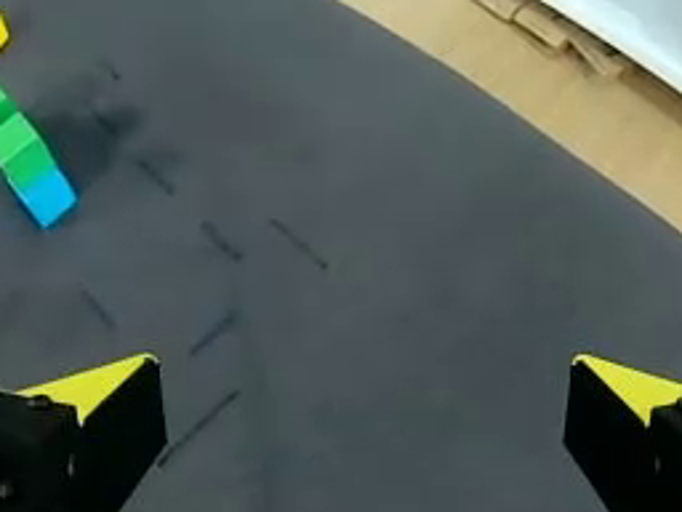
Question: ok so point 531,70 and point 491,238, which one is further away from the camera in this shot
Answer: Point 531,70.

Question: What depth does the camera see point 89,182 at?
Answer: 0.348m.

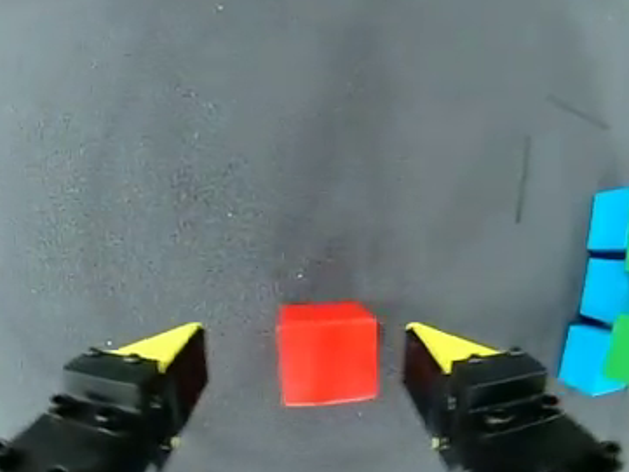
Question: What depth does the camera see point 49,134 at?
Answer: 0.132m.

